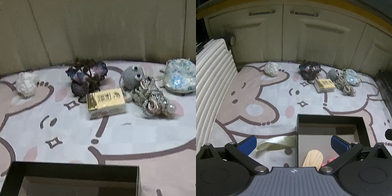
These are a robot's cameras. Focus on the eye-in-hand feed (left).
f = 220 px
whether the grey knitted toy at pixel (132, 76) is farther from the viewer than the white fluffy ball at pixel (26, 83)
No
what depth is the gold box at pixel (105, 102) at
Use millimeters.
Approx. 424 mm
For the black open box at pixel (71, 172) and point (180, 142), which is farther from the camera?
Point (180, 142)
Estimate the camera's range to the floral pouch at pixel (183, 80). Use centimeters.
Approx. 43.4 cm
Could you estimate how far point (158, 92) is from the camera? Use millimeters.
Approx. 409 mm
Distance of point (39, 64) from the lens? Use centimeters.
Approx. 61.2 cm
